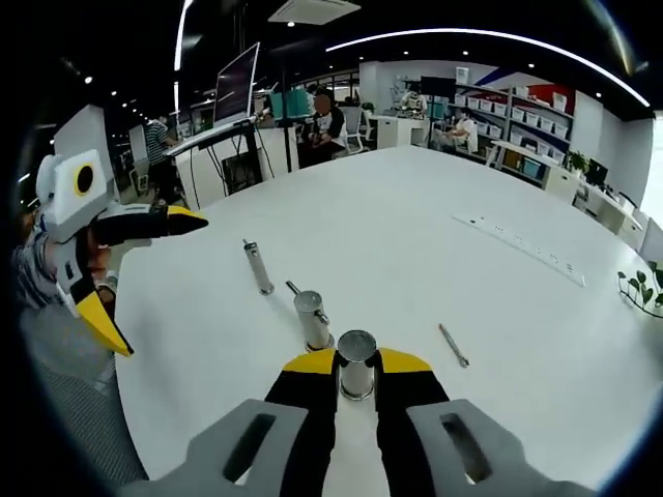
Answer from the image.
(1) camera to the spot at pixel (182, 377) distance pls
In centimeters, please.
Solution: 14.2 cm
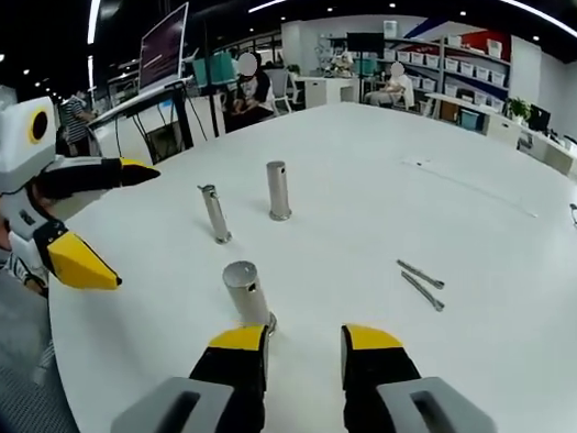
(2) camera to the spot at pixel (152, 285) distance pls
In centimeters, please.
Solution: 19.3 cm
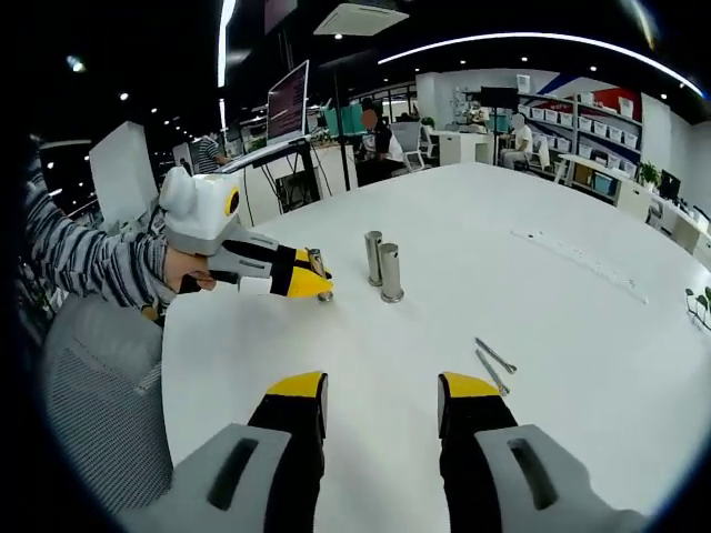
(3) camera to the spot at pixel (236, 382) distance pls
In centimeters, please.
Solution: 18.5 cm
